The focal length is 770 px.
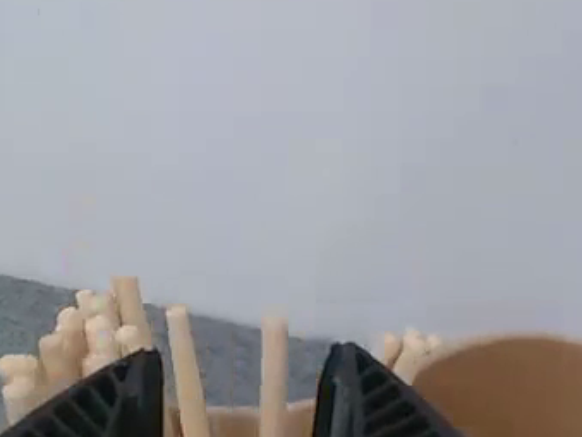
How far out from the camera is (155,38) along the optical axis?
405 millimetres

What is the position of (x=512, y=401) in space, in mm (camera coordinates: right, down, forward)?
(52, 44, 190)

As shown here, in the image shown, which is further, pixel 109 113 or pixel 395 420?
pixel 109 113

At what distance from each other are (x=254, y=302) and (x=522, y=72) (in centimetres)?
19.8

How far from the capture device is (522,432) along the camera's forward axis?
0.19 m

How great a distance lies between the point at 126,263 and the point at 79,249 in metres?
0.03

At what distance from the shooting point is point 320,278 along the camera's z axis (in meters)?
0.46

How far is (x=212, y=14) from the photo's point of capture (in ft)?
1.30

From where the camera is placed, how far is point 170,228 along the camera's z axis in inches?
18.00

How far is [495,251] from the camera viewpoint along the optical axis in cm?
44.1

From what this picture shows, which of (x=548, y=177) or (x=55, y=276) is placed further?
(x=55, y=276)

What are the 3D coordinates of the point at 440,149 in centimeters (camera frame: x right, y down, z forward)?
(7.8, -3.6, 41.7)

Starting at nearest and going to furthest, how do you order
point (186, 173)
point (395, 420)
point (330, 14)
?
point (395, 420) → point (330, 14) → point (186, 173)

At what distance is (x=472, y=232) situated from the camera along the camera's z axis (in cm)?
43.7

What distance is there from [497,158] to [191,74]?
167 millimetres

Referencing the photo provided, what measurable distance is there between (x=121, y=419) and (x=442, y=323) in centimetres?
37.2

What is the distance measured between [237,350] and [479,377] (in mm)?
259

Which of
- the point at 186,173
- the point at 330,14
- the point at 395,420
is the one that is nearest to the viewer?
the point at 395,420

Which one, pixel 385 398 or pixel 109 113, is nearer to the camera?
pixel 385 398

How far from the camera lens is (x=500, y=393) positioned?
0.618 ft

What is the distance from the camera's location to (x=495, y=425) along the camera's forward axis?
19.3 cm

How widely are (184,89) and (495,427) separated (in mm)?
275

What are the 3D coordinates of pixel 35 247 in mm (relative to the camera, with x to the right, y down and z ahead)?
(-160, 18, 472)
